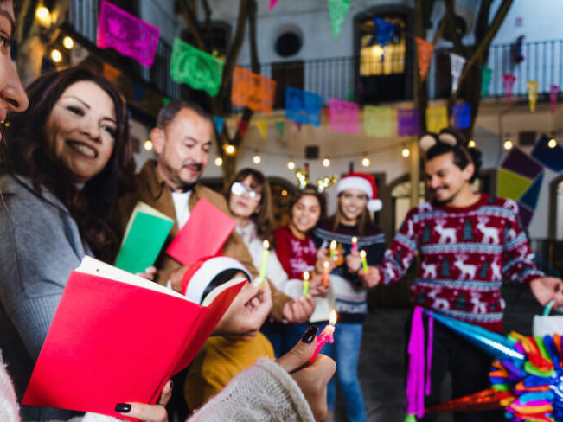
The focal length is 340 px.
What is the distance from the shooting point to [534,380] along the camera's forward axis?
1.60 m

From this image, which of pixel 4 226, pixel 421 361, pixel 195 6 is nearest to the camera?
pixel 4 226

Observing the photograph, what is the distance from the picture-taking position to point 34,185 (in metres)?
0.88

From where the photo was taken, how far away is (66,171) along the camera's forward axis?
39.4 inches

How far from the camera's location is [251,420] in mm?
593

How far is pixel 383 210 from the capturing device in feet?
28.5

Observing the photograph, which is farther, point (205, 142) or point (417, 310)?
point (417, 310)

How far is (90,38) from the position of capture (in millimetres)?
6406

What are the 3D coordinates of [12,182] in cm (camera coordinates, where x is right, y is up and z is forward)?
(-72, 8, 84)

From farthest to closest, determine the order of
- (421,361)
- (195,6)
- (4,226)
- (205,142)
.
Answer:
(195,6) > (421,361) > (205,142) > (4,226)

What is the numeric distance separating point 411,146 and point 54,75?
8083 mm

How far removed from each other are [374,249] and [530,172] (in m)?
7.65

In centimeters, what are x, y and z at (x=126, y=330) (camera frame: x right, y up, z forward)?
(-30, -23, 62)

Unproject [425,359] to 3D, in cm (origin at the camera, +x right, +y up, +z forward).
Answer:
(86, -90, 220)

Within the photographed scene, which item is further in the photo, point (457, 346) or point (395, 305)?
point (395, 305)

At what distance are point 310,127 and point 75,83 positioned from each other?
8171 mm

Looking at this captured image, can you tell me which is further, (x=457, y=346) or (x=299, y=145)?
(x=299, y=145)

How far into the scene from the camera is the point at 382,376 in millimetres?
3638

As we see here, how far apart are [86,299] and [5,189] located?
0.50 meters

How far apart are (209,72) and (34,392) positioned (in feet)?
17.3

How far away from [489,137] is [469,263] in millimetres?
7882

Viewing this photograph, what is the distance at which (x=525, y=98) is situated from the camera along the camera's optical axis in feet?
26.7

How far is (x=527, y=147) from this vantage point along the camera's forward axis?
8.76 metres
